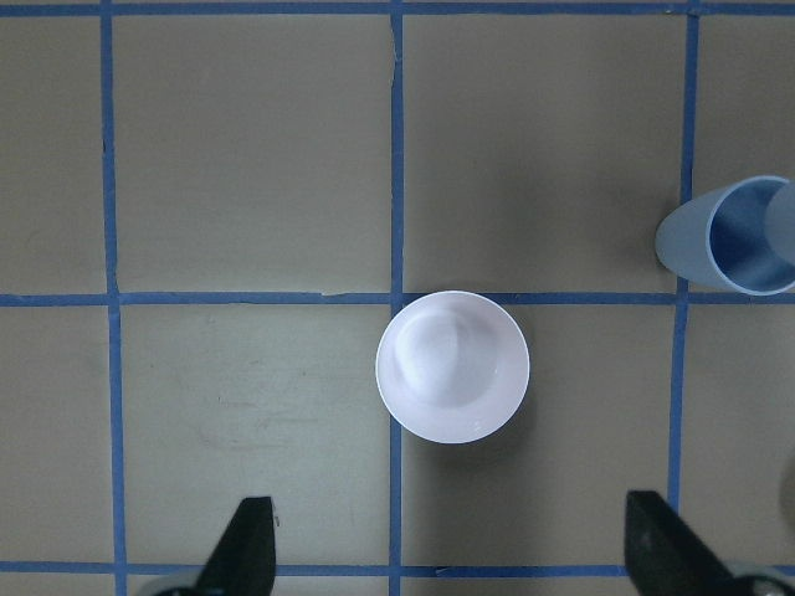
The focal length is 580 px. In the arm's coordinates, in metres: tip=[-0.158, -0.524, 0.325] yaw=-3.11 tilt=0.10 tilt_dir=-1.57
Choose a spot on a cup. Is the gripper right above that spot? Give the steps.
Cup: pixel (738, 222)
Where the gripper would land: (418, 360)
Error right in the picture ≈ 0.251 m
Error up in the picture ≈ 0.109 m
Picture right, in the arm's axes = (cos(yaw), sin(yaw)) = (cos(-3.11), sin(-3.11)) = (-1.000, -0.032)
Picture up, in the arm's axes = (-sin(yaw), cos(yaw)) = (0.032, -1.000)
Move = error right × picture right + error up × picture up = 0.251 × (-1.000, -0.032) + 0.109 × (0.032, -1.000) = (-0.248, -0.117) m
Goal = tip + move = (-0.158, -0.524) + (-0.248, -0.117) = (-0.406, -0.641) m
Distance to move = √((-0.248)² + (-0.117)²) = 0.274 m
Lined up (within 0.02 m)? 0.274 ≥ 0.02, so no
